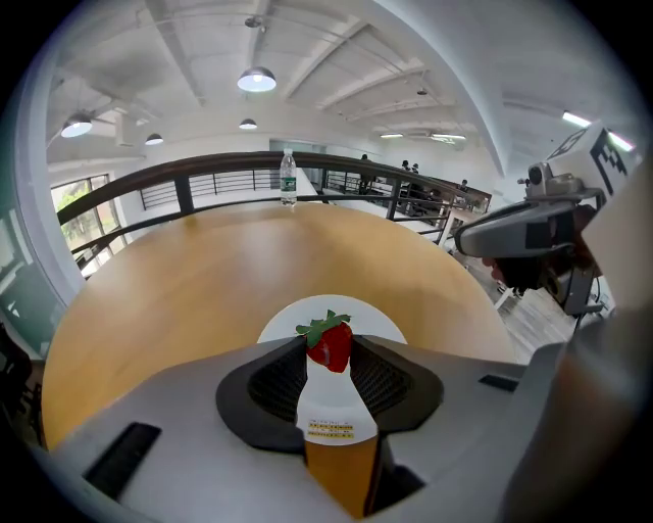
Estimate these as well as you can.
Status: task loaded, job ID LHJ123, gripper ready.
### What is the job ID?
The job ID is LHJ123.

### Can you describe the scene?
A gripper holds a red fruit with green leaves above a light wooden table. A white round object sits on the table, and a clear bottle stands near the far edge. Beyond a dark railing is a bright white room with hanging lamps.

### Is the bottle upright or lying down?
Upright.

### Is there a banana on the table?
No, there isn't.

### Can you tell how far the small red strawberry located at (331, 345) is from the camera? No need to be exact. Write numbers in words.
nine centimetres

